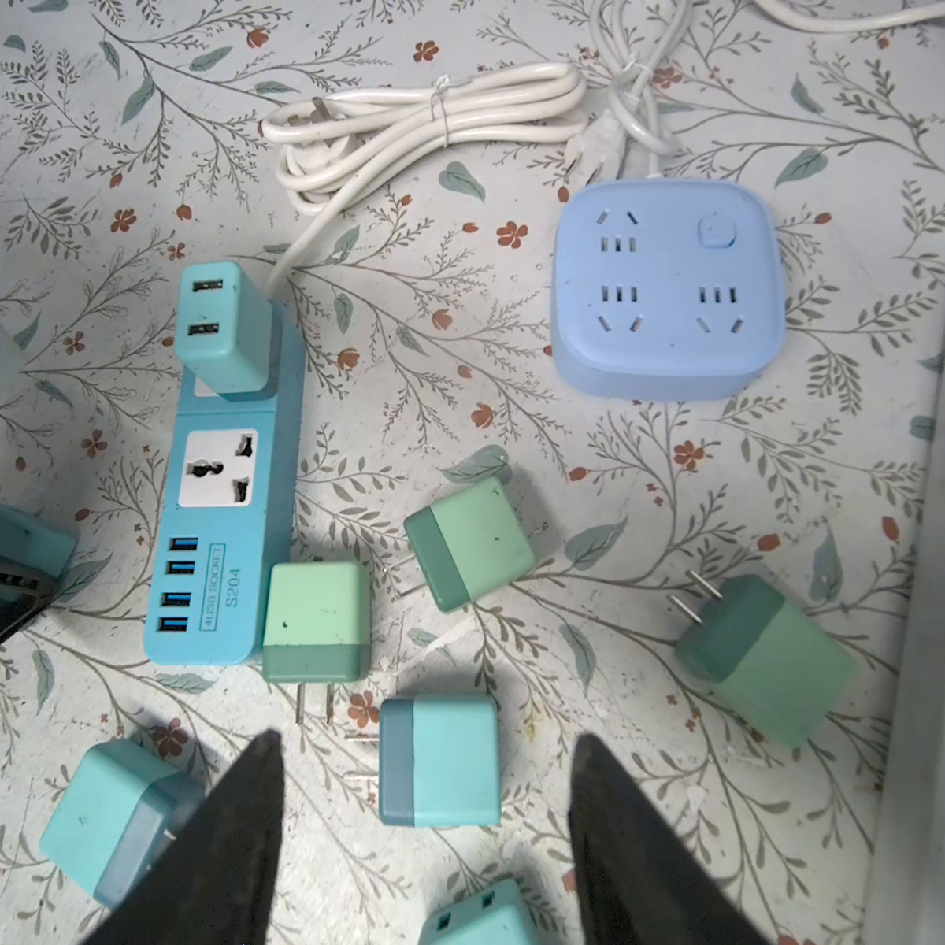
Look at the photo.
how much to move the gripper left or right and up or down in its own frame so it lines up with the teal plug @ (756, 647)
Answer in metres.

0.124 metres to the right; 0.059 metres down

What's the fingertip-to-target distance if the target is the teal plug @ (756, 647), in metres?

~0.161 metres

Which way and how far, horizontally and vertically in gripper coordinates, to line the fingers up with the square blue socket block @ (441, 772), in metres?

0.007 metres to the right; 0.099 metres down

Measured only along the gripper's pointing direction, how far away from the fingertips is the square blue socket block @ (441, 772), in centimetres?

~6.6 centimetres

